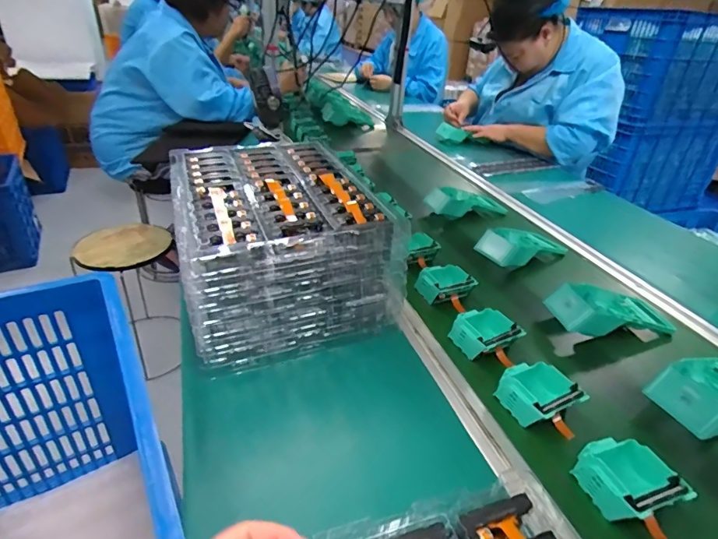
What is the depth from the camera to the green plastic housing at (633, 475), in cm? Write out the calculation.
Edge pixels: (570, 472), (696, 496)
Real size across the view ≈ 12.8 cm
Size in pixels = sqrt((696 - 570)^2 + (496 - 472)^2) = 128 px
Focal length ≈ 440 px
Distance from the camera = focal length * real size / size in pixels = 440 * 12.8 / 128 = 44.0 cm
